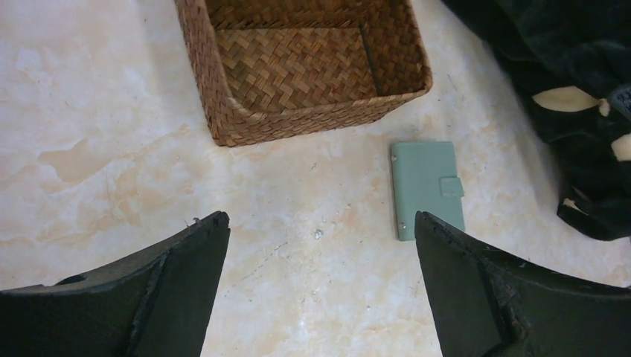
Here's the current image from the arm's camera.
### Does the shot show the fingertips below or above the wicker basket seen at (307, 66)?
below

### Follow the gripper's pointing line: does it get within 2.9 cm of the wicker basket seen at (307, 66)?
no

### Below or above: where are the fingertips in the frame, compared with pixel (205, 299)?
above

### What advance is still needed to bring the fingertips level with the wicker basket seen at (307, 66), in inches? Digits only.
8.4

